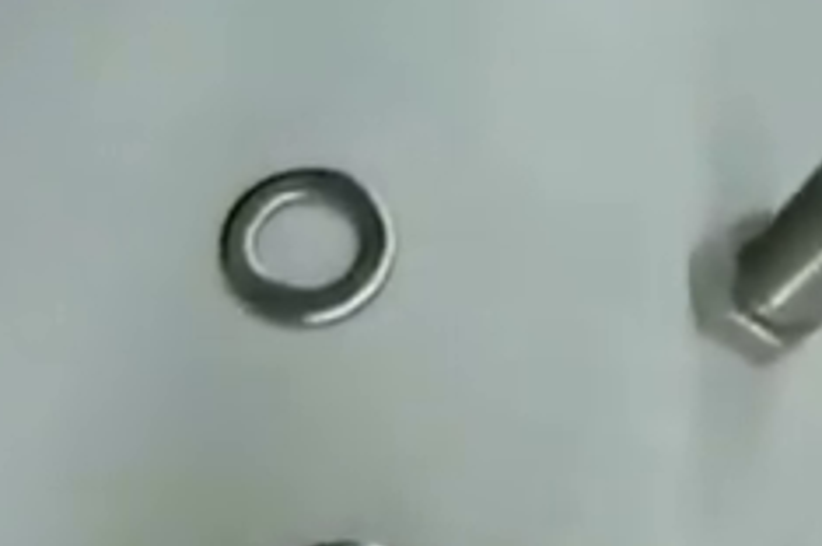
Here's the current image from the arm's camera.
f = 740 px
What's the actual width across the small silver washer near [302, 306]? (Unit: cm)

Approximately 3.6 cm.

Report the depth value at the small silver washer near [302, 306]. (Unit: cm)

Estimated at 14.9 cm.

